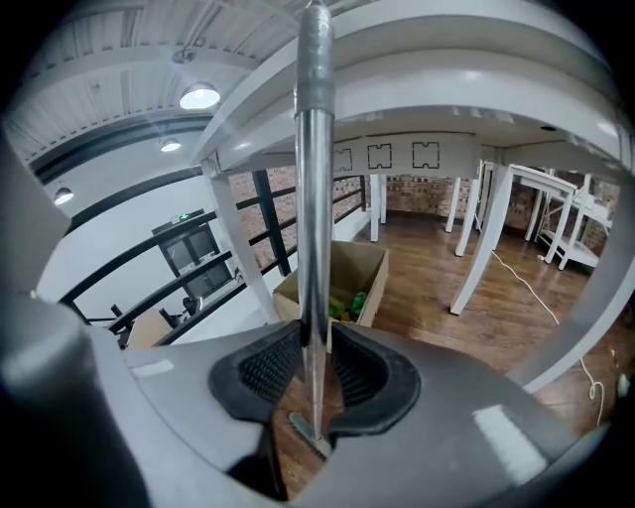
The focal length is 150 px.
the open cardboard box distance from lens (cm) ... 89.9
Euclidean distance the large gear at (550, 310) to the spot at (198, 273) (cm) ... Not visible.
